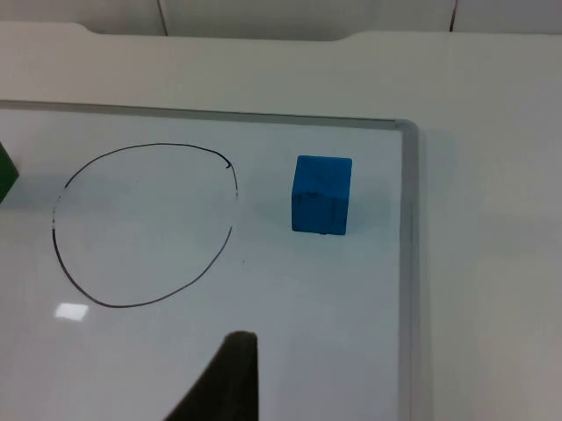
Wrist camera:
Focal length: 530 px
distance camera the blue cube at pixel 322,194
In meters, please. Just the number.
0.442

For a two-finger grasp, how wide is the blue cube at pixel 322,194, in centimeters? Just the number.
4.7

